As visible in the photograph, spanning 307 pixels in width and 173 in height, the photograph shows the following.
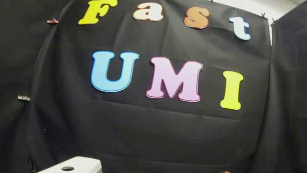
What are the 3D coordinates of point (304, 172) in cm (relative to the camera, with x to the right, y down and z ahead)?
(79.3, 50.4, 46.9)

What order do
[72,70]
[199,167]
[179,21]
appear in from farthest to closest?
[179,21] → [72,70] → [199,167]

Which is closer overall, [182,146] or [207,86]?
[182,146]

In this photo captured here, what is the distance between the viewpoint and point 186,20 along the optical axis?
119.3 cm

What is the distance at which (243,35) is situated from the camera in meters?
1.16

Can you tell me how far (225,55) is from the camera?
3.616ft

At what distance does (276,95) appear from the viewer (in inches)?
36.37

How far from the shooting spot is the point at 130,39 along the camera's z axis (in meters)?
1.11

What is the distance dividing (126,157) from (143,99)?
0.41m

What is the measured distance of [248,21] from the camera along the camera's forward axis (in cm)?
121.7

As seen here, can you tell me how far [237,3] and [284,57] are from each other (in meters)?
0.81

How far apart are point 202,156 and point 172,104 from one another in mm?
422

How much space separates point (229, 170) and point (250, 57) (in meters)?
0.99

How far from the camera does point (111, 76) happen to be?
1.01m

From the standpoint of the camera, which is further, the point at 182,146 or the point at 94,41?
the point at 94,41

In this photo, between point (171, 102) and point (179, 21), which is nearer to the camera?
point (171, 102)

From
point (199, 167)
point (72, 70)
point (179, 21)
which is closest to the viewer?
point (199, 167)

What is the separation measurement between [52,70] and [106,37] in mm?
470

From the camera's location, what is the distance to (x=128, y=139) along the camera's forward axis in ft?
2.98

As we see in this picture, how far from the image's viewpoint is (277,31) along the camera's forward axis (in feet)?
3.61

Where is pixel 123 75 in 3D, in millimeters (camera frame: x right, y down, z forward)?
(-187, -82, 1016)

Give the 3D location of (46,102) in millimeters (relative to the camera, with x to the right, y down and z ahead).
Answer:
(-758, 90, 972)

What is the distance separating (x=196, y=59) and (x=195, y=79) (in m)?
0.16
